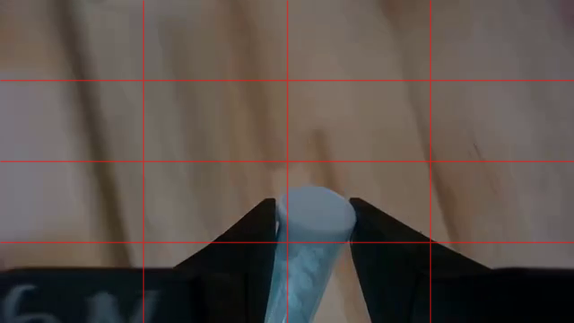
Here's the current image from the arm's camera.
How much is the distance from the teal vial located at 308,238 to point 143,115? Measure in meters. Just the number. 0.325
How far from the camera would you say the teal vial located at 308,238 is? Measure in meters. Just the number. 0.092
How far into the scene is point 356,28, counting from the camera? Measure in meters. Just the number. 0.230
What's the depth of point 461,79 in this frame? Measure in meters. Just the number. 0.200
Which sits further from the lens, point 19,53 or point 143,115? point 19,53
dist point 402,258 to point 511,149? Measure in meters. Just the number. 0.176
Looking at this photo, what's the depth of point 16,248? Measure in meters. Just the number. 0.524
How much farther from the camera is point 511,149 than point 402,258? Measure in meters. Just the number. 0.124
